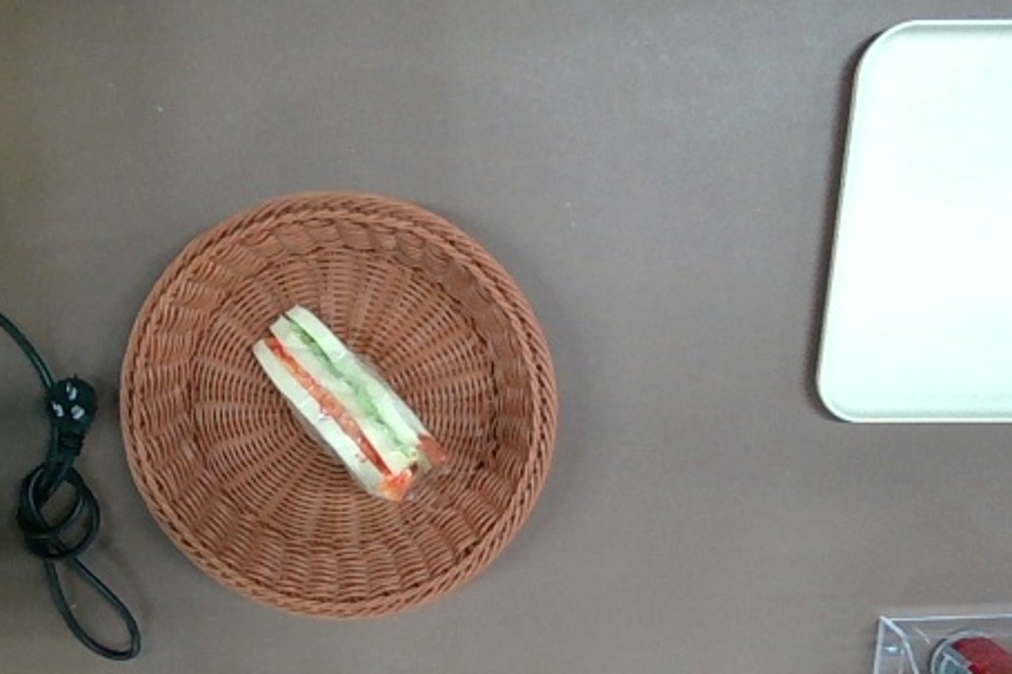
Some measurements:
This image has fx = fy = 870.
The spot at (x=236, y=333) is 1.6 cm above the tabletop.
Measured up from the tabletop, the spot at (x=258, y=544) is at 2.7 cm.
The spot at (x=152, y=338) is 5.1 cm above the tabletop.
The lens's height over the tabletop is 61.4 cm.
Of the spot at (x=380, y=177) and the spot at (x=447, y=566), the spot at (x=447, y=566) is higher.
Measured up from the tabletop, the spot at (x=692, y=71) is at 0.0 cm.
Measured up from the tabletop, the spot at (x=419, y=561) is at 3.6 cm.
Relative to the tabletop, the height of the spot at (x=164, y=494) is 4.9 cm.
